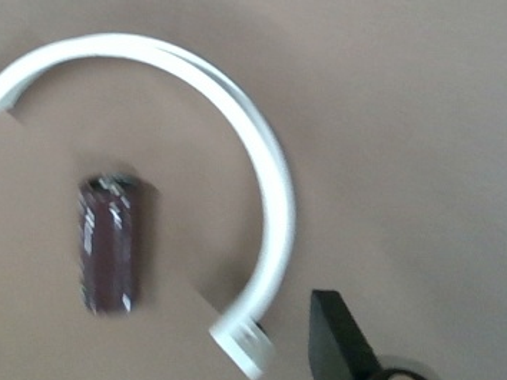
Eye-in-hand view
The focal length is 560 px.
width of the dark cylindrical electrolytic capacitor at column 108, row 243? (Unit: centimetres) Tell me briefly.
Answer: 2.9 centimeters or so.
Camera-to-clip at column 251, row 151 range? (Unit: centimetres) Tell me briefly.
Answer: About 23.0 centimeters.
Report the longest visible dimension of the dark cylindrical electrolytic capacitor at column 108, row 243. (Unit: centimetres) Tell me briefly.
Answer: Approximately 6.6 centimeters.
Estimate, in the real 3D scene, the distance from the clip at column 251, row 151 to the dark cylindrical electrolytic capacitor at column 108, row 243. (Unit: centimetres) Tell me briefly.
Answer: Estimated: 8.2 centimeters.
